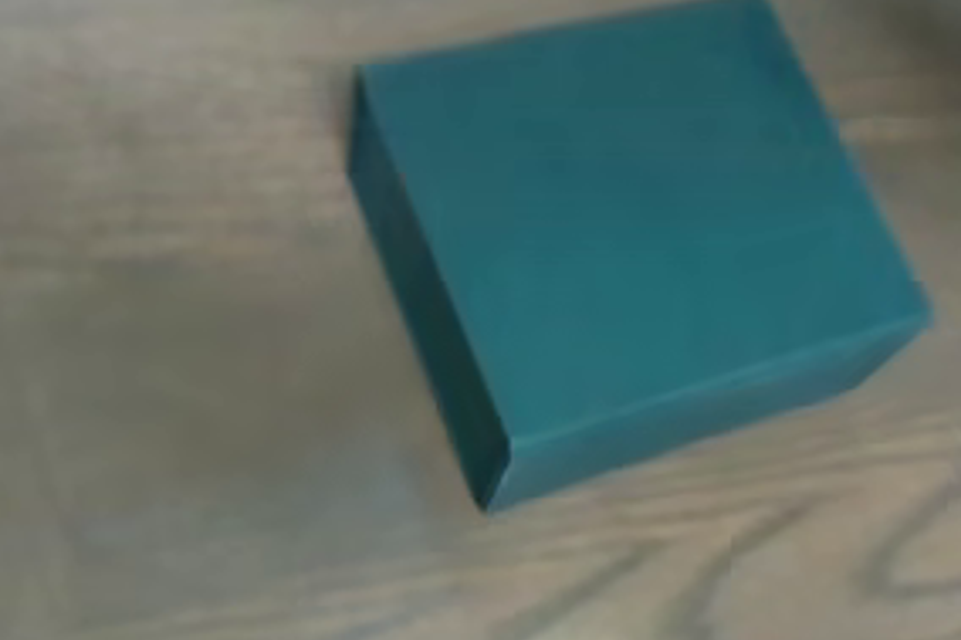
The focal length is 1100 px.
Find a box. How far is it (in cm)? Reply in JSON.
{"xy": [631, 235], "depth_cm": 45.3}
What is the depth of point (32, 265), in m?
0.486
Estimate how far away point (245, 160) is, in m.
0.524
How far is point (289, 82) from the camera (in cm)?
54.4
